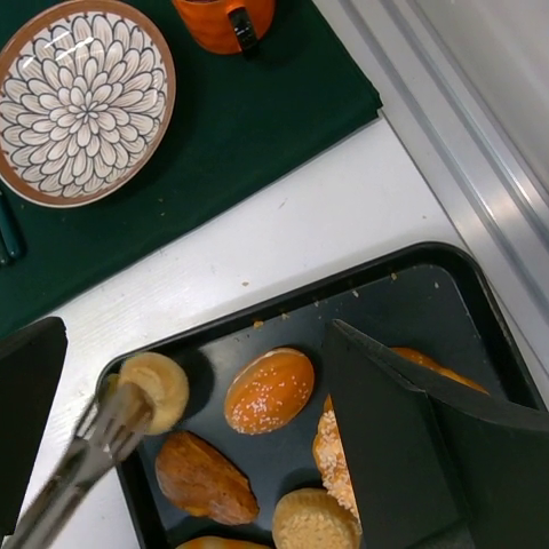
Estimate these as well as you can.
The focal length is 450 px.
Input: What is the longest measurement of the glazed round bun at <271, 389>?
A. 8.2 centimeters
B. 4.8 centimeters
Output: A.
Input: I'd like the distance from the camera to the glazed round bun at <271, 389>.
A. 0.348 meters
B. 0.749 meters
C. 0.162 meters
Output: A.
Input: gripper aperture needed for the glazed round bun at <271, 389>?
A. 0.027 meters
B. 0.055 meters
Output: B.
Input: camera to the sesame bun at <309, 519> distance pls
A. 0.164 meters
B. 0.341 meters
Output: B.
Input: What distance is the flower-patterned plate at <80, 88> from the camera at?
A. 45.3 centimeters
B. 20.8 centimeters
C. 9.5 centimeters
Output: A.
